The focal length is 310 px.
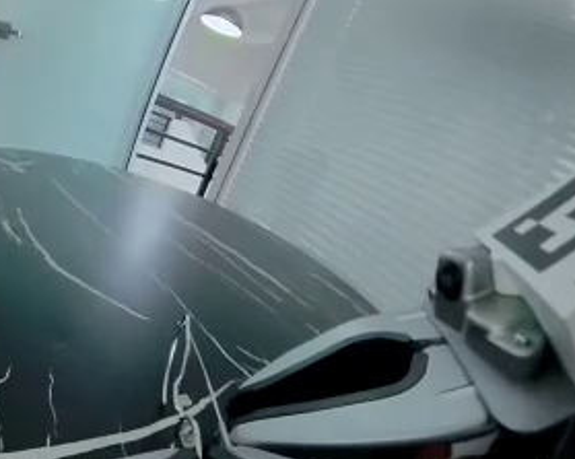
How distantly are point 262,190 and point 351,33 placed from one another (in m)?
0.464

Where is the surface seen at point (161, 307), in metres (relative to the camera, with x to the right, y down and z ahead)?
(-0.098, 0.060, 0.226)

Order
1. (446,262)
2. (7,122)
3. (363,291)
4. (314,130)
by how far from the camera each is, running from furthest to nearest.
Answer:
1. (7,122)
2. (314,130)
3. (363,291)
4. (446,262)

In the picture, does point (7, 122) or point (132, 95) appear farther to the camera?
point (132, 95)

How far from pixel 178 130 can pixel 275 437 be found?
7.330ft

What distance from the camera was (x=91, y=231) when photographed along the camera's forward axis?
0.283m

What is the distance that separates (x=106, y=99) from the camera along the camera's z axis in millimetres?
1373

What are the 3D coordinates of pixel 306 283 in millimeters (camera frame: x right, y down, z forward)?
(29, 80, 476)

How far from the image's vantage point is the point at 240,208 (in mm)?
904

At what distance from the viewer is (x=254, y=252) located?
494 mm

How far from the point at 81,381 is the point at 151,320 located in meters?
0.083

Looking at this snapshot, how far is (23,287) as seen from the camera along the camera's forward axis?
159 millimetres

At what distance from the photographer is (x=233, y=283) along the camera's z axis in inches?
13.51

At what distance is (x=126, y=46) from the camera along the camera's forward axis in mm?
1344

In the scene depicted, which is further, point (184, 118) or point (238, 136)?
point (184, 118)

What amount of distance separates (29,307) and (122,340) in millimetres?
65

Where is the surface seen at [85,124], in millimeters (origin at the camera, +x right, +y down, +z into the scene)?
(-950, -569, 1337)

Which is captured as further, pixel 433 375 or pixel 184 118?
pixel 184 118

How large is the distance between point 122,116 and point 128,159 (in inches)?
9.30

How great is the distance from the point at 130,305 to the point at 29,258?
0.093 meters

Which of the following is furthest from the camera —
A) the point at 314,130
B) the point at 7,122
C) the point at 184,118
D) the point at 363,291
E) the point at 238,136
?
the point at 184,118

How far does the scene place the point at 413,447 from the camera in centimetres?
9.2

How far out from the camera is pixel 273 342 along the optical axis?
0.873ft
